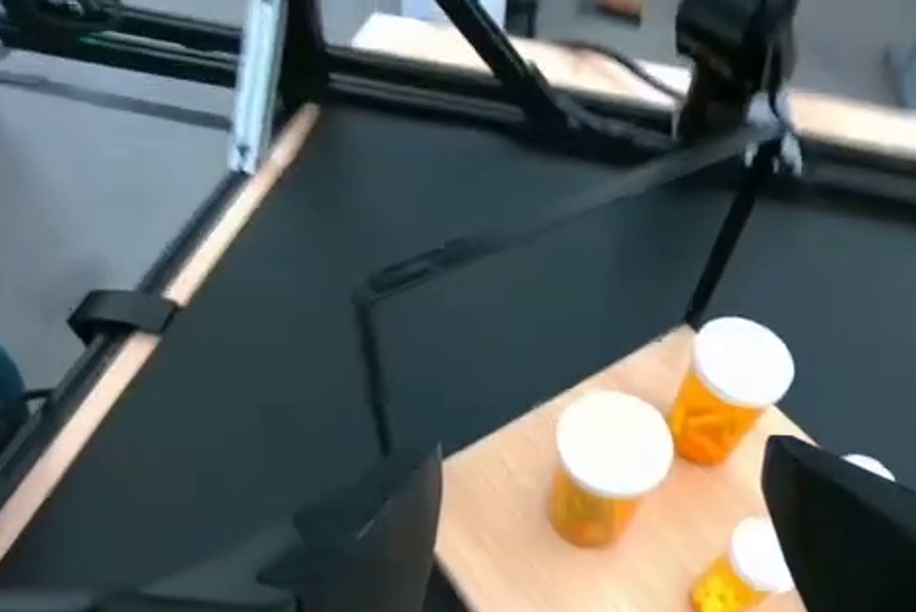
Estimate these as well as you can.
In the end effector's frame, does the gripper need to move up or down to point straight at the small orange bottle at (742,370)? down
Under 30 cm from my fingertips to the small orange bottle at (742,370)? Yes
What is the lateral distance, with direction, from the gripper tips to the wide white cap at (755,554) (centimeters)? right 6.7
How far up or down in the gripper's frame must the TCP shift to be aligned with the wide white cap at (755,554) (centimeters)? down 9.3
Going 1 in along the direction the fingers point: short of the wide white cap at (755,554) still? Yes
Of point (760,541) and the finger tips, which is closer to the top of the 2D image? The finger tips
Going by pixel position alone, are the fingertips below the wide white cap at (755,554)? No
